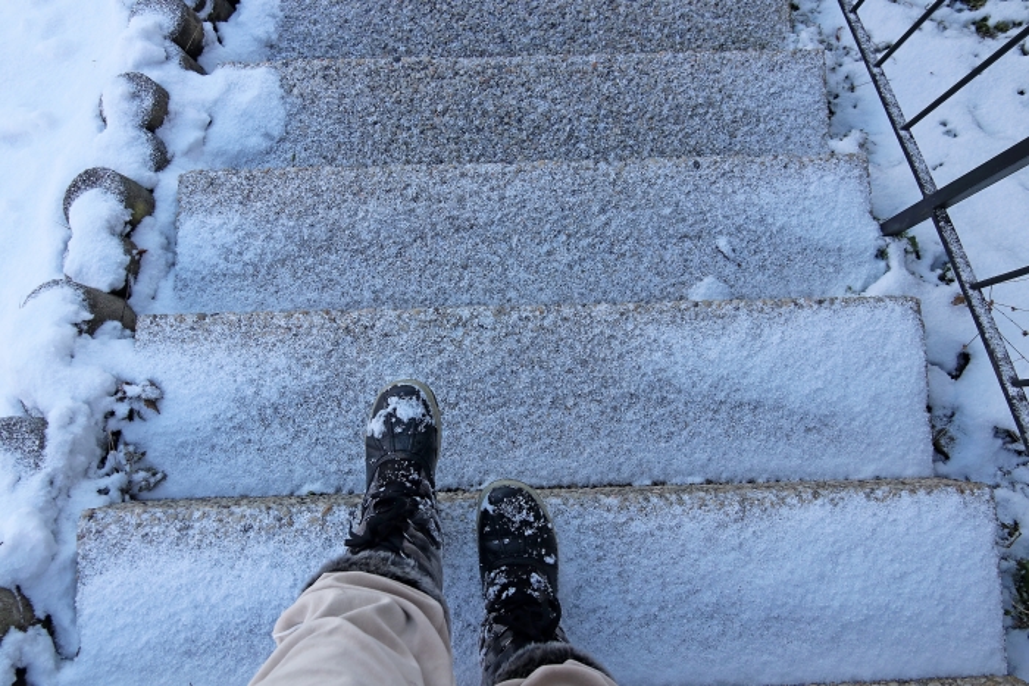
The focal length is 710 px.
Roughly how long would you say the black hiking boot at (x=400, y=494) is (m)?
About 0.272 m

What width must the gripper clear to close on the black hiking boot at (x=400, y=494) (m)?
About 0.096 m

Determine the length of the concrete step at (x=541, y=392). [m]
About 1.164 m

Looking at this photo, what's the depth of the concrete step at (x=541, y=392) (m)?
About 1.023 m

